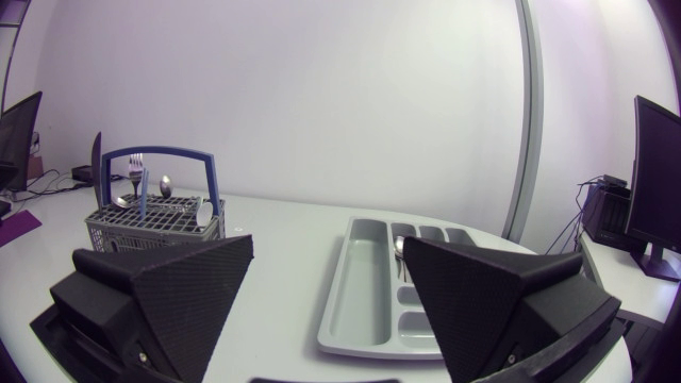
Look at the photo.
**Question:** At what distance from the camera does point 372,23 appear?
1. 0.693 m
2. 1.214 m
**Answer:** 1.

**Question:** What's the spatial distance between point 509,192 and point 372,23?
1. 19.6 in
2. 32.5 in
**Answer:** 2.

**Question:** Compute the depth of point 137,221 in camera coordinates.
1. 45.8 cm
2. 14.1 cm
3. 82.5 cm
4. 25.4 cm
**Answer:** 4.

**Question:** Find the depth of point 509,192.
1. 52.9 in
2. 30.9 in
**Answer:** 2.

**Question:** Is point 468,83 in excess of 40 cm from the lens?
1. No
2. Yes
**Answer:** 2.

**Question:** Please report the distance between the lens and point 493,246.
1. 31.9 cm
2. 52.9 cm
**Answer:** 2.

